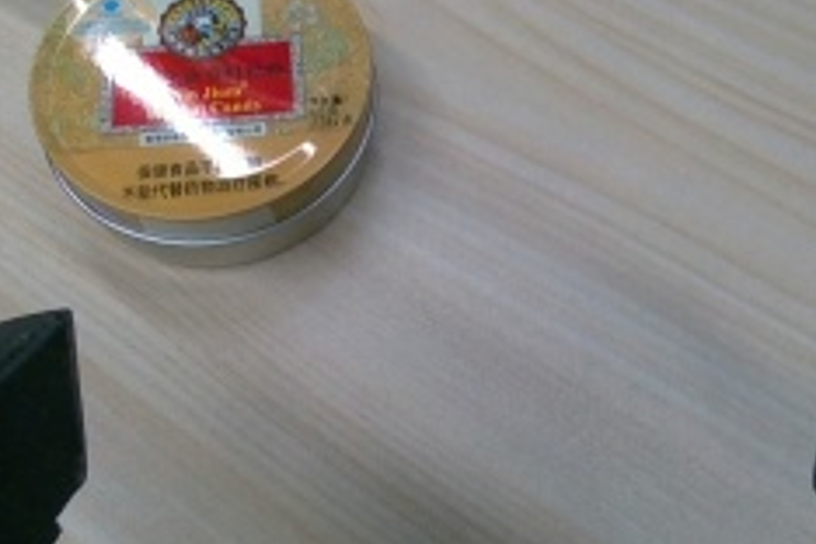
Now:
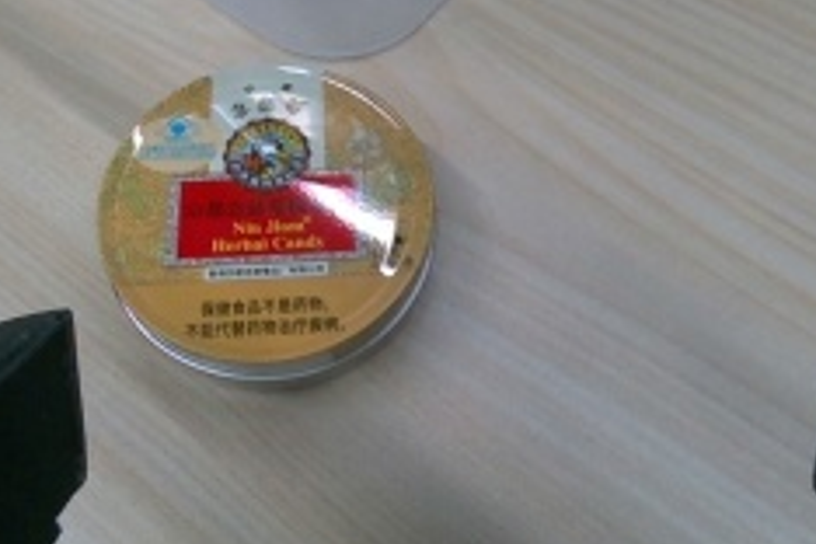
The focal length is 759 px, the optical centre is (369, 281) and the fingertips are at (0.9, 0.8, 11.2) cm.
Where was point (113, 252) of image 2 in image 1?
[47, 124]
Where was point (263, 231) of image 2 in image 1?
[200, 97]
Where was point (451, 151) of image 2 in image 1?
[393, 33]
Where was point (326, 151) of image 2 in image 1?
[261, 20]
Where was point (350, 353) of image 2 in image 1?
[293, 215]
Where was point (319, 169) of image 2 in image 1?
[254, 37]
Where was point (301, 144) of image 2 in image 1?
[236, 15]
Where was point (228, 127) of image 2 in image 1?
[162, 2]
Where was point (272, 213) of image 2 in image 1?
[209, 80]
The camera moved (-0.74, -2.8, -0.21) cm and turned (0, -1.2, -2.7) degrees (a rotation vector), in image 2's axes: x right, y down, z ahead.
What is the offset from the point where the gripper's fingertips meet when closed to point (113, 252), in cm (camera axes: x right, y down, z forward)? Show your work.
Same point in image 1: (47, 124)
Lens distortion: small
With the camera's turn undone = (47, 124) rotated by (0, 1.2, 2.7) degrees = (73, 111)
Disparity in y = 111 - 252 = -141 px
Pixels from centre = 111 - 281 = -170 px
Depth = (focal length * move down - pixels from centre * move ahead) / disparity = (759 * (-2.8) - (-170) * (-0.21)) / (-141) = (-2125.2 - 35.7) / (-141) = -2160.9 / (-141) = 15.3 cm
Right of the camera = (x - centre x) * depth / focal length = (113 - 369) * 15.3 / 759 = -5.2 cm
Down from the camera = (y - centre y) * depth / focal length = (252 - 281) * 15.3 / 759 = -0.6 cm
Offset = (right, down, depth) - fingertips = (-5.2, -0.6, 15.3) - (0.9, 0.8, 11.2) = (-6.1, -1.4, 4.1) cm
If I closed now, would that point be between the fingertips? no
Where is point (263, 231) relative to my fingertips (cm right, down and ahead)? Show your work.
Same point in image 1: (200, 97)
Lens distortion: small
With the camera's turn undone = (200, 97) rotated by (0, 1.2, 2.7) degrees = (225, 90)
Disparity in y = 90 - 231 = -141 px
Pixels from centre = 90 - 281 = -191 px
Depth = (focal length * move down - pixels from centre * move ahead) / disparity = (759 * (-2.8) - (-191) * (-0.21)) / (-141) = (-2125.2 - 40.11) / (-141) = -2165.31 / (-141) = 15.4 cm
Right of the camera = (x - centre x) * depth / focal length = (263 - 369) * 15.4 / 759 = -2.2 cm
Down from the camera = (y - centre y) * depth / focal length = (231 - 281) * 15.4 / 759 = -1.0 cm
Offset = (right, down, depth) - fingertips = (-2.2, -1.0, 15.4) - (0.9, 0.8, 11.2) = (-3.1, -1.8, 4.2) cm
If I closed now, would that point be between the fingertips? no
